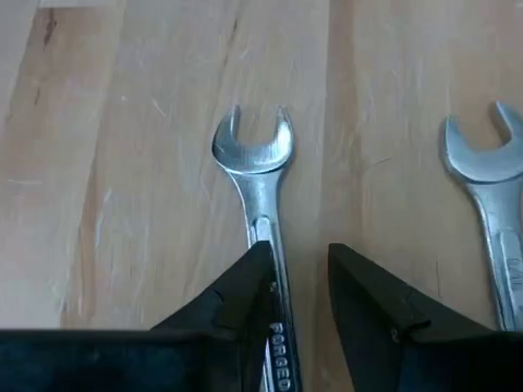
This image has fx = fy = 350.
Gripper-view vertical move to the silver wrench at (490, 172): up
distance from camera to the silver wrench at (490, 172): 10 cm
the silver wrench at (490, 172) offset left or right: 5 cm right
